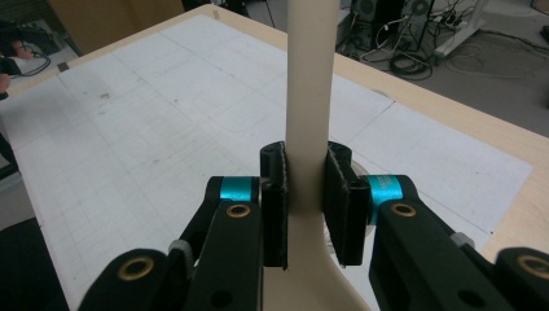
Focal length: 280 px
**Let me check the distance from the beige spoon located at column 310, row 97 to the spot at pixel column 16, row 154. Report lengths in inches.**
Roughly 22.7 in

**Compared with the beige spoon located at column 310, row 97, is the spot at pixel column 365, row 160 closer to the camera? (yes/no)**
No

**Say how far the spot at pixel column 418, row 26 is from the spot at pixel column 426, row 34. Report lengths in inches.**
Roughly 11.1 in

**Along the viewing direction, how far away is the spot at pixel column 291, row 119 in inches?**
Roughly 3.7 in

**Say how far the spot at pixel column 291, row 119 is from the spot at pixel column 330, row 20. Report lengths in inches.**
Roughly 1.3 in

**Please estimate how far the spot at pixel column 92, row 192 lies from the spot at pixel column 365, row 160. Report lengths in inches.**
Roughly 15.1 in

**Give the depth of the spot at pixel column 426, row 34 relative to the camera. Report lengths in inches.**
Roughly 71.0 in

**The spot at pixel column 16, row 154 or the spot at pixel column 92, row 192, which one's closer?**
The spot at pixel column 92, row 192

